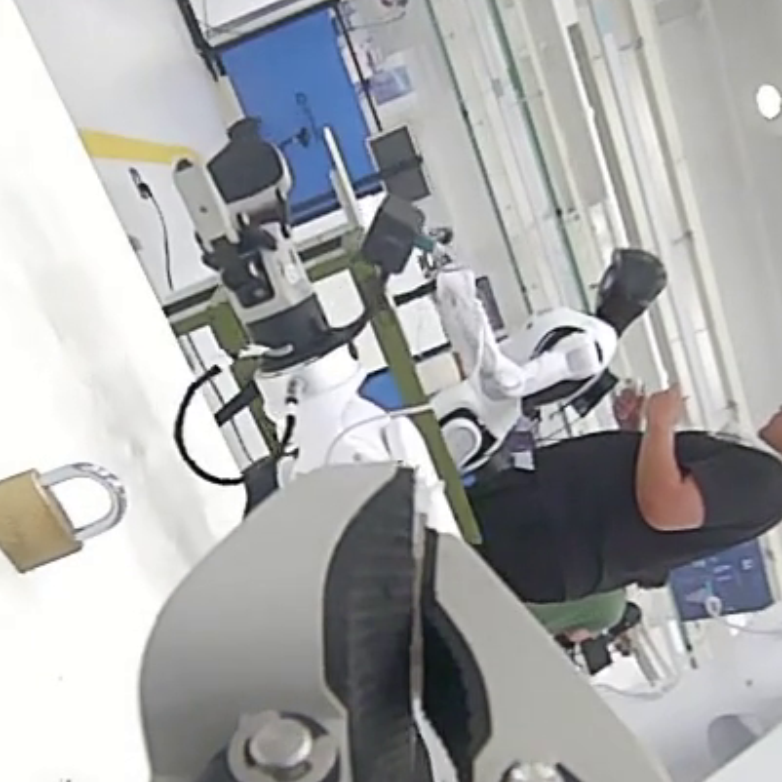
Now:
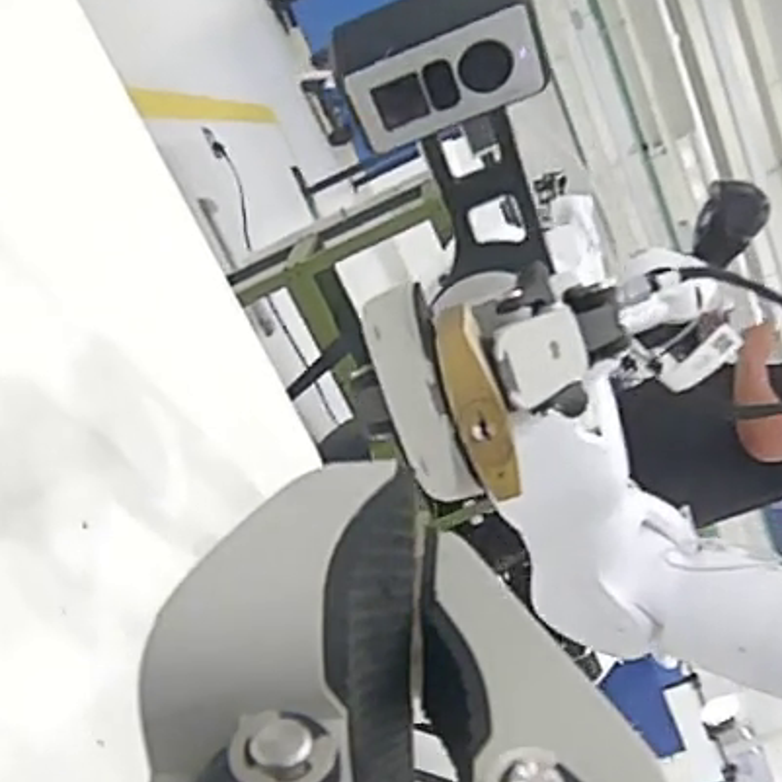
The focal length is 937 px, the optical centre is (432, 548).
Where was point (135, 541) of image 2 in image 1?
[83, 522]
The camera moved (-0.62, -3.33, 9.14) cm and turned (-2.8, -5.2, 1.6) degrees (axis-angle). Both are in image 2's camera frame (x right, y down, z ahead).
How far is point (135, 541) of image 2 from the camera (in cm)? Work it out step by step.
Same point in image 1: (83, 522)
Lens distortion: small
Without the rotation = (83, 522) rotated by (2.8, 5.2, -1.6) degrees = (175, 486)
Disparity in y = 486 − 541 = -55 px
Pixels from centre = 486 − 548 = -62 px
Depth = (focal length × move down − pixels from centre × move ahead) ÷ disparity = (937 × (-3.33) − (-62) × 9.14) ÷ (-55) = (-3120.21 − (-566.68)) ÷ (-55) = -2553.53 ÷ (-55) = 46.4 cm
